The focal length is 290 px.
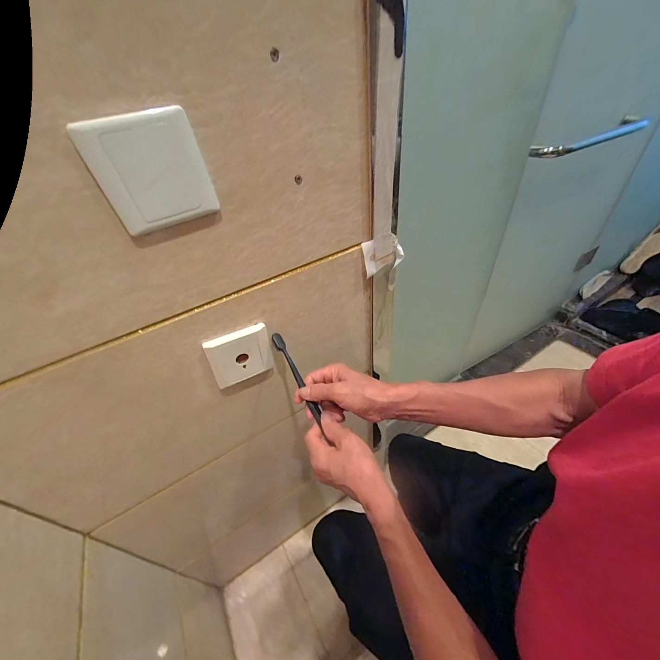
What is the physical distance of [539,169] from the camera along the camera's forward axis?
0.805 meters

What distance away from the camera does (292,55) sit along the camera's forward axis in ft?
0.821

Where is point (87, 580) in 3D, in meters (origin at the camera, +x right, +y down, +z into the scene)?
(-0.322, 0.332, 0.383)

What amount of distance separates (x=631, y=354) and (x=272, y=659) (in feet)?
3.054

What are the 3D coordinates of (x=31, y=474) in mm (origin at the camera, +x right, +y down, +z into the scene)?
(-337, 164, 326)

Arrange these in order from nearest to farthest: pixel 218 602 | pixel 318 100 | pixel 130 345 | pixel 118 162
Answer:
pixel 118 162 < pixel 318 100 < pixel 130 345 < pixel 218 602

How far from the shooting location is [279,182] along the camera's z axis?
0.306m

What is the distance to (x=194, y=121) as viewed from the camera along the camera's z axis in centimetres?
24.3

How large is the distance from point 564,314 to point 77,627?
5.166 ft

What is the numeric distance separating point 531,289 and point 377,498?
1.230m

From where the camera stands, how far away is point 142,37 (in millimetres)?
200

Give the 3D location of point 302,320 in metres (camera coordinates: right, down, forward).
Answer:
(-0.041, -0.014, 0.431)

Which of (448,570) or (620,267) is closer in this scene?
(448,570)

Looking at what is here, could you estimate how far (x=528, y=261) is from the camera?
110.4 cm

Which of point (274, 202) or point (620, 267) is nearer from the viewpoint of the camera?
point (274, 202)

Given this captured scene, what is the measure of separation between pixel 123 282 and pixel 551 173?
1.071 metres

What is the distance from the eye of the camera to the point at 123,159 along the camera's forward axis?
22.4 cm

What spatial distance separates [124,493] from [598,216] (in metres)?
1.494

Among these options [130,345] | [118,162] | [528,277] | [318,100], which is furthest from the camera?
[528,277]

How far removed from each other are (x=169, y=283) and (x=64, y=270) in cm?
8.1

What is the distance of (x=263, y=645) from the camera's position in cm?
68.0

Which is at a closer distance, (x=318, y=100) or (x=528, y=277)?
(x=318, y=100)

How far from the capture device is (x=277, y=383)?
47.2 cm
